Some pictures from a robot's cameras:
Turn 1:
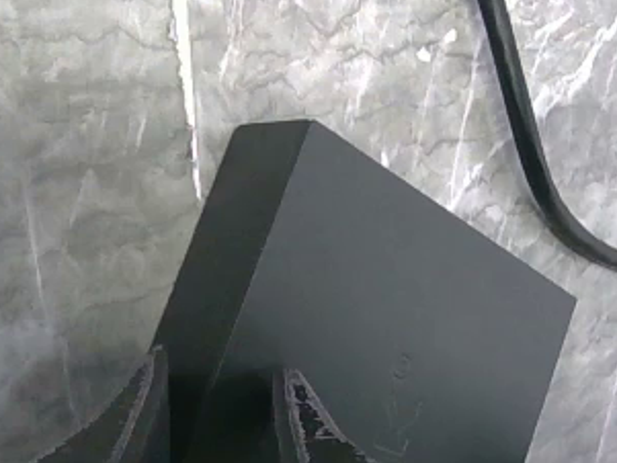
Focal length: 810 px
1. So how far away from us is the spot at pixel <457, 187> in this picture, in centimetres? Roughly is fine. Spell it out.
twenty-two centimetres
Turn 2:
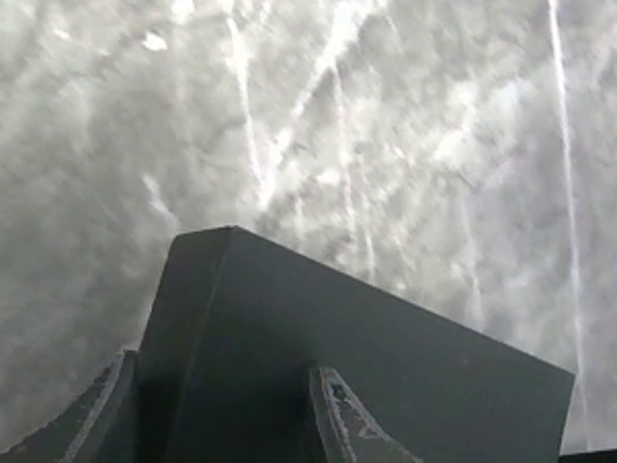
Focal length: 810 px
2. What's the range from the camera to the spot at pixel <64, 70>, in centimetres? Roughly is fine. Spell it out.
fifteen centimetres
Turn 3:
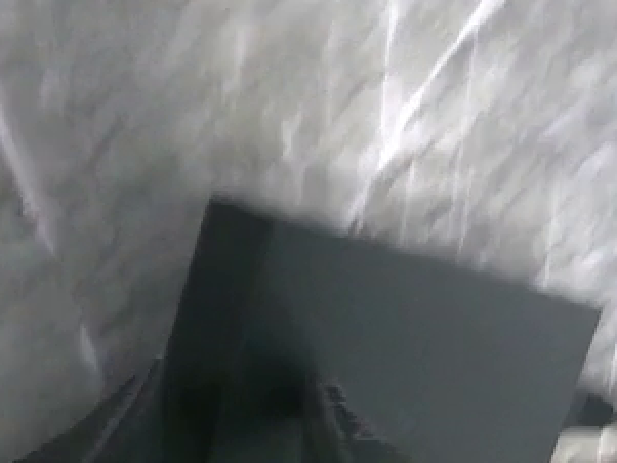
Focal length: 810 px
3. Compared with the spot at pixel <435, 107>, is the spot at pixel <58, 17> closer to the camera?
yes
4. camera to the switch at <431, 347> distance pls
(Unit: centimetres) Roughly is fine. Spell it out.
seventeen centimetres
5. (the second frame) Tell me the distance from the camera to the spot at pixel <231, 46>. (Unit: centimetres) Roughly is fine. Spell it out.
eighteen centimetres
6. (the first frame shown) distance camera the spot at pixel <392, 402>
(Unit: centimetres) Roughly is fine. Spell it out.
seventeen centimetres
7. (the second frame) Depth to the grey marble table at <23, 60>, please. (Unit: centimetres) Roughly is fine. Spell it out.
fifteen centimetres
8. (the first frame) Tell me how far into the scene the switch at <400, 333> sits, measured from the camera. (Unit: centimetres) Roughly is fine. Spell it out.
seventeen centimetres
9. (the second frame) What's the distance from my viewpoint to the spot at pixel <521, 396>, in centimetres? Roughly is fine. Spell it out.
nineteen centimetres
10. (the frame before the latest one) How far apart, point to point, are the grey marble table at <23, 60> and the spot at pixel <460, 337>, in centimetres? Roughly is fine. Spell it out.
eleven centimetres
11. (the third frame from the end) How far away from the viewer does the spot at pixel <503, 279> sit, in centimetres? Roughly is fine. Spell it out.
nineteen centimetres
